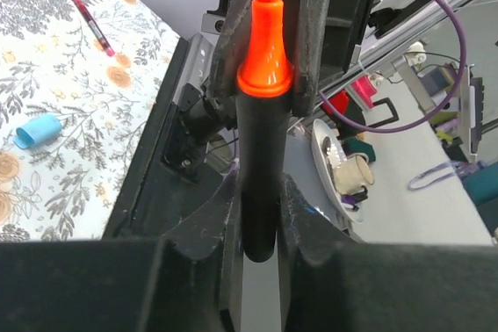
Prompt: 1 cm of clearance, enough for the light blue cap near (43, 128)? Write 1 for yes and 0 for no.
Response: 0

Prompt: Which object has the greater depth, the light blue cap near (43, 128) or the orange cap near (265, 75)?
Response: The light blue cap, by depth.

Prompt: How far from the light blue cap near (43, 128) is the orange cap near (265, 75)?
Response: ~349 mm

